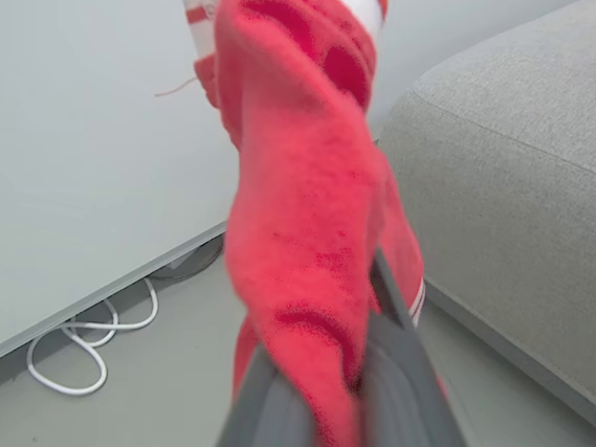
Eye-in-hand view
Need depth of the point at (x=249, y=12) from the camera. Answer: 9.1 centimetres.
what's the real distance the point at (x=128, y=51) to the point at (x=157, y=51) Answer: 3.7 centimetres.
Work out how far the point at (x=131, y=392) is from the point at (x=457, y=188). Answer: 52.0 centimetres.
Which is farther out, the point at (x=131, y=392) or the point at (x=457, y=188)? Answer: The point at (x=131, y=392).
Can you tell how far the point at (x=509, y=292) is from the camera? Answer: 51.2 centimetres.
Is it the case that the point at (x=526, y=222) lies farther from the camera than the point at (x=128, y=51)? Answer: No.
